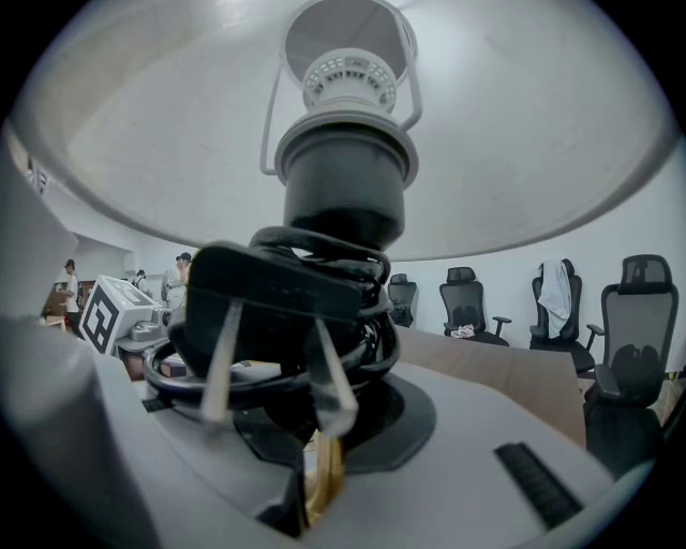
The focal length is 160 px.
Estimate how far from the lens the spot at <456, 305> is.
approx. 5.2 feet
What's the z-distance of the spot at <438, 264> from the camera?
approx. 6.7 feet
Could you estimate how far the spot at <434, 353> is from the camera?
approx. 2.2 feet
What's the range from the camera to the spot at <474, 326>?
approx. 4.8 feet
